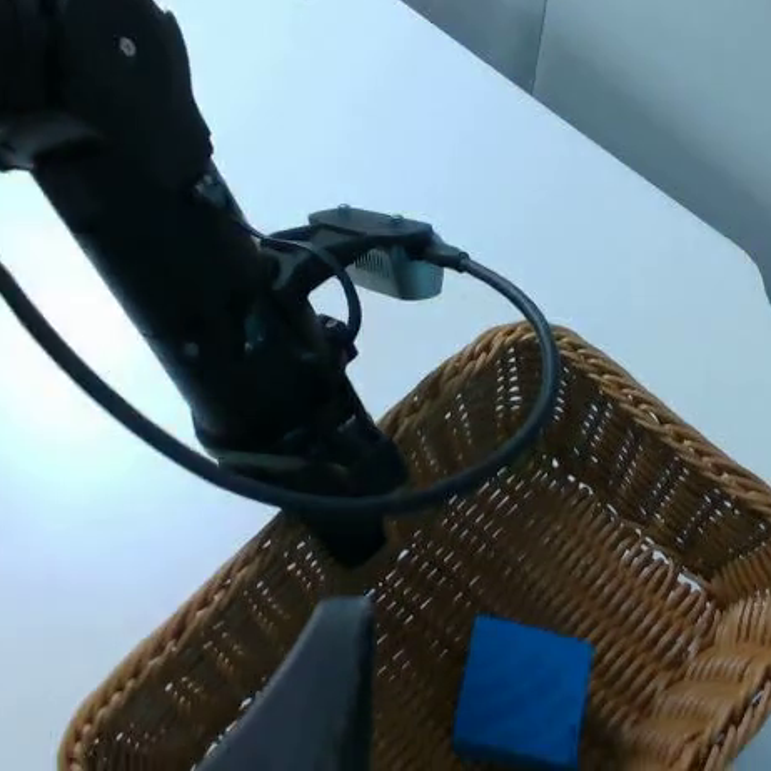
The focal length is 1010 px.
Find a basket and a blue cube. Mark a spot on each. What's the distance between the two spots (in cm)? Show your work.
Basket: at (629, 541), depth ≈ 52.3 cm
Blue cube: at (519, 716), depth ≈ 39.1 cm
Gap across the image ≈ 8.5 cm
Depth gap = 52.3 - 39.1 = 13.2 cm
Total distance = sqrt(gap across the image^2 + depth gap^2) = sqrt(8.5^2 + 13.2^2) = 15.7 cm
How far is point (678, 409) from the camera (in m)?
0.61
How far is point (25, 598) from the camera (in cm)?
52.4
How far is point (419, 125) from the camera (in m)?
0.74
